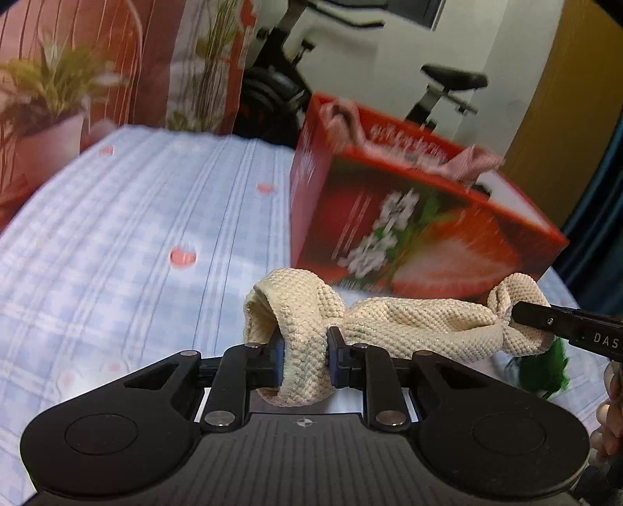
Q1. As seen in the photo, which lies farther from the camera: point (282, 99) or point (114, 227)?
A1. point (282, 99)

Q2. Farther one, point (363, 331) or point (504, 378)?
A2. point (504, 378)

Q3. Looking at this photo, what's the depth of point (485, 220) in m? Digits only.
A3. 0.216

